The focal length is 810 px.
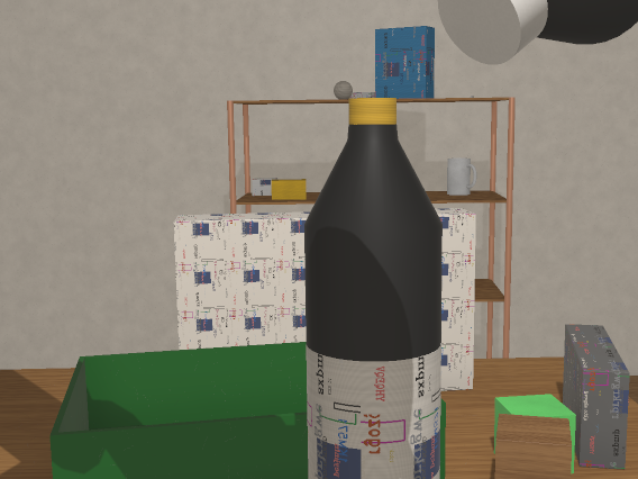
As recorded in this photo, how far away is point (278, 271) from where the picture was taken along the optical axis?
2.781ft

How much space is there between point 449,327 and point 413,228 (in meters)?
0.42

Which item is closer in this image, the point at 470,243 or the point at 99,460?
the point at 99,460

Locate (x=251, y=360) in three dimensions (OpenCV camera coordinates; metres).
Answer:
(-0.068, 0.120, 0.807)

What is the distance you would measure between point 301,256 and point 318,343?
1.152 ft

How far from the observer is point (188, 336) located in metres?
0.85

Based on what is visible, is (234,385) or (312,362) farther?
(234,385)

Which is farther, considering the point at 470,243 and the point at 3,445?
the point at 470,243

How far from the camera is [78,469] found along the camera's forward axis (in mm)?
594

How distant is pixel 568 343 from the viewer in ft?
2.59

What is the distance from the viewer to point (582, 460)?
689 mm

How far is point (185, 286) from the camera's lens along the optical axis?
840mm

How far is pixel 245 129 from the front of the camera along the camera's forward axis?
2590mm

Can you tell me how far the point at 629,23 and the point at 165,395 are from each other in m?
0.64

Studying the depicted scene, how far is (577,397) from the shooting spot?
2.327ft

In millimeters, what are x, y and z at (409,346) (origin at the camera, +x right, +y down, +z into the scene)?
(55, 65, 486)

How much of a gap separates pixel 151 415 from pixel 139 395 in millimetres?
24
